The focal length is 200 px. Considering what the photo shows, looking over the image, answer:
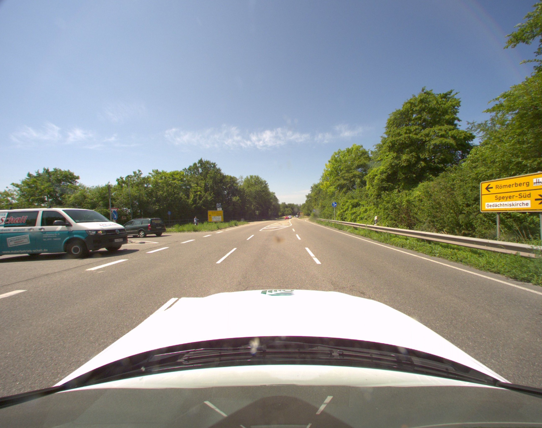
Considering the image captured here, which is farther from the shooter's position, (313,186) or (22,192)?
(313,186)

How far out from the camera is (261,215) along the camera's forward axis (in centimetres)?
7998

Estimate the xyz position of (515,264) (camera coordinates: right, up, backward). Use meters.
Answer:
(5.45, -1.15, -4.59)

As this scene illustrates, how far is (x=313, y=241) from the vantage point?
439 inches

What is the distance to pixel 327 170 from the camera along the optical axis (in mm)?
32236

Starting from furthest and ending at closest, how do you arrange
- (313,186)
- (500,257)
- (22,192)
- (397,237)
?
(313,186)
(22,192)
(397,237)
(500,257)

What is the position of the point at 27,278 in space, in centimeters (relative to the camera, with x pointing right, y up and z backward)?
(-606, -160, -497)

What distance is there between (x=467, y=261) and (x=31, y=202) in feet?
146

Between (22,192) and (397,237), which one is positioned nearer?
(397,237)

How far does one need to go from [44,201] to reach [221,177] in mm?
30404

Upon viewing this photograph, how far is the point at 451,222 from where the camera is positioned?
921cm

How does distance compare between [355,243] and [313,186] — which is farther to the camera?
[313,186]

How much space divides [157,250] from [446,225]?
13.2m

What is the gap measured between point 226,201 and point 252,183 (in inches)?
610

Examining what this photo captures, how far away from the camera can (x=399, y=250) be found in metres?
8.09

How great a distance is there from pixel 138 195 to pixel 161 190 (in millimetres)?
8900

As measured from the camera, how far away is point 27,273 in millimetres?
5580

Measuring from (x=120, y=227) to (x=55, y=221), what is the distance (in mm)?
2093

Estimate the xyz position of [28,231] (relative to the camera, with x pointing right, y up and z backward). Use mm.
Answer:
(-8954, -671, -7376)

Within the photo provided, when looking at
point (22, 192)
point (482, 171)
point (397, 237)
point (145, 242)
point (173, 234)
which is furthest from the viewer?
point (22, 192)

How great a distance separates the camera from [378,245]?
922cm

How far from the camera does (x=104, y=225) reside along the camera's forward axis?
804 centimetres

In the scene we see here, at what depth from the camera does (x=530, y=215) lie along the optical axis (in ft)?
21.7
